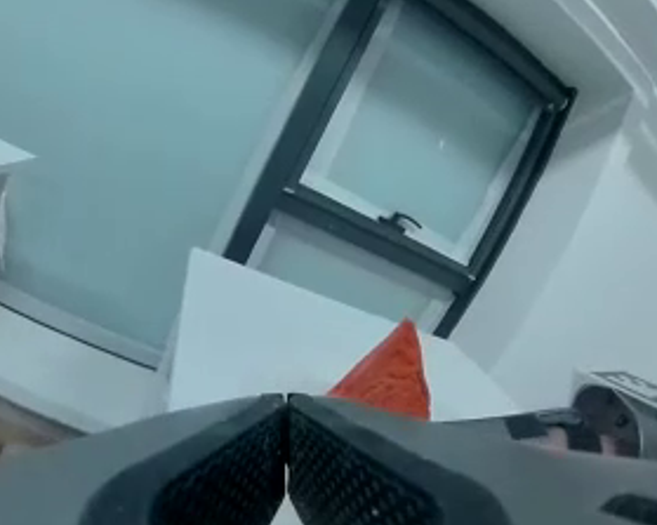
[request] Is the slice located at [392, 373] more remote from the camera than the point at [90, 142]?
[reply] no
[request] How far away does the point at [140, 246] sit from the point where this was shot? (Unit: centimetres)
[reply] In camera coordinates, the point at [140, 246] has a depth of 105.8cm.
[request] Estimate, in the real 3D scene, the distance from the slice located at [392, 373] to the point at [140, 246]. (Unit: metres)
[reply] Measured point to point, the slice located at [392, 373] and the point at [140, 246] are 1.093m apart.
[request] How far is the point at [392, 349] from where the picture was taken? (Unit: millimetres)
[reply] The z-distance from the camera to the point at [392, 349] is 183mm.
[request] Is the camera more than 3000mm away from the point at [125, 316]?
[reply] no
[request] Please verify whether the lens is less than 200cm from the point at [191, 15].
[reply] yes
